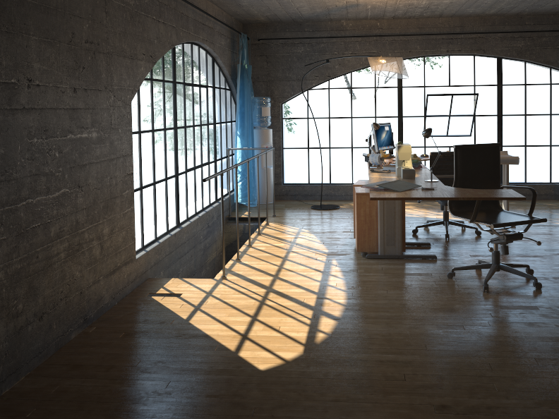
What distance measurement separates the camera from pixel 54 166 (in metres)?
3.46

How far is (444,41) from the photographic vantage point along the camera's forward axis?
8270 mm

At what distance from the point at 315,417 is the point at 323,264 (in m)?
2.59

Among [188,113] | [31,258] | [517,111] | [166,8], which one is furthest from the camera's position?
[188,113]

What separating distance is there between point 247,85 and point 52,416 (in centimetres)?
565

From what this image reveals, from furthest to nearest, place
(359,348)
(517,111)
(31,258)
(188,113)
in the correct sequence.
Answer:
(188,113), (517,111), (359,348), (31,258)

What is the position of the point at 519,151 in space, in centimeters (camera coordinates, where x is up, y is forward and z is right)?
(164, 1738, 679)

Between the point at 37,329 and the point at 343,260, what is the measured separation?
2.73 meters

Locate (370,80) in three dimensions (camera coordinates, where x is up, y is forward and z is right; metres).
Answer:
(4.83, 22.98, 3.44)

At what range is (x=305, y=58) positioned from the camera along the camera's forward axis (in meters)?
8.56

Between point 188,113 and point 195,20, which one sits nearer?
point 195,20

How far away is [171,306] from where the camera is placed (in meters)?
4.30

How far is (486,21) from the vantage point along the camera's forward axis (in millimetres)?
8153

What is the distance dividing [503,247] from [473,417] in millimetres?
2099

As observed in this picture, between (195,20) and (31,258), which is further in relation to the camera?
(195,20)

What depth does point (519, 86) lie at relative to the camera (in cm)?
1871

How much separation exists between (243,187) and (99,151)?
3.93 metres

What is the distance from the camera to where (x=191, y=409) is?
2.87 m

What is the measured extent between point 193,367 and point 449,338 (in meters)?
1.43

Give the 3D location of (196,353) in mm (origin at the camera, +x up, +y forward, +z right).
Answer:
(-767, 3494, -445)

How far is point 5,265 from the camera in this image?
3044 millimetres

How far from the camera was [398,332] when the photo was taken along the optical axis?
12.2 ft

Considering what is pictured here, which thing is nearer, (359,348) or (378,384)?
(378,384)
